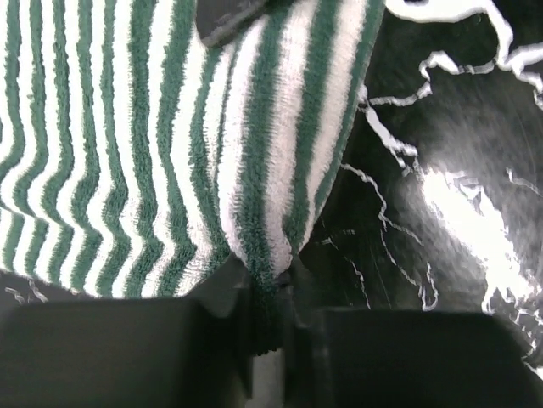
farther of the point at (244, 268) and the point at (38, 267) = the point at (38, 267)
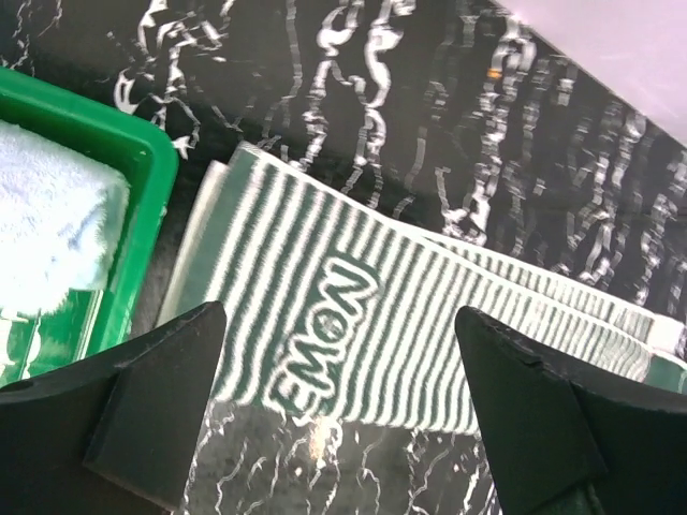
farther of the point at (227, 496) and the point at (48, 384) = the point at (227, 496)
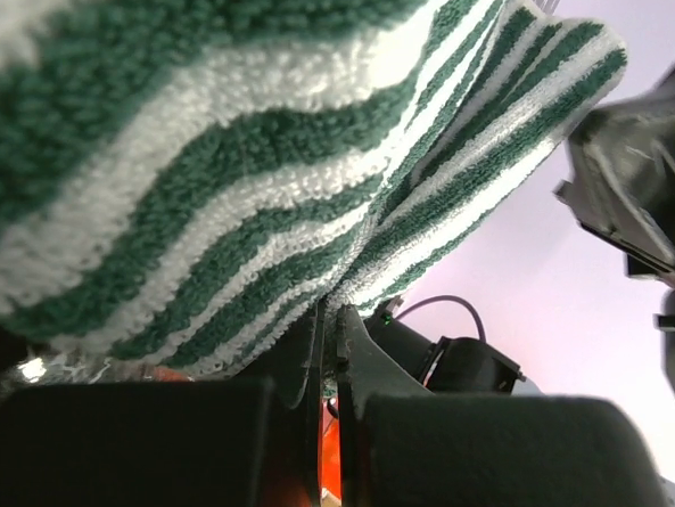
farther of the point at (363, 16) and the point at (409, 320) = the point at (409, 320)
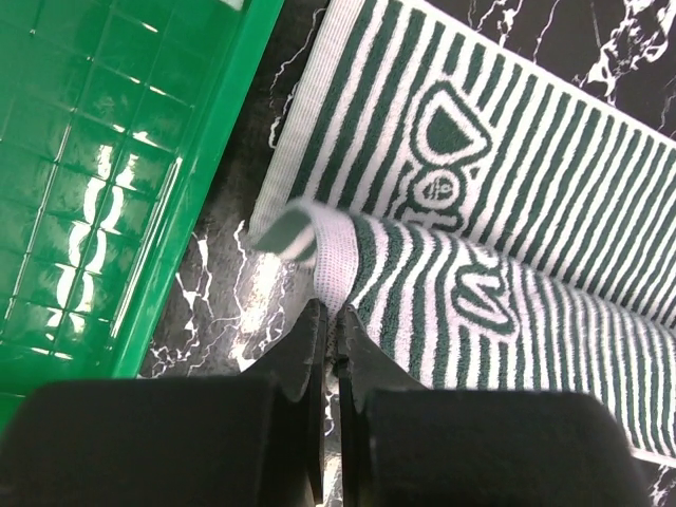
farther of the point at (656, 220) and the point at (578, 32) = the point at (656, 220)
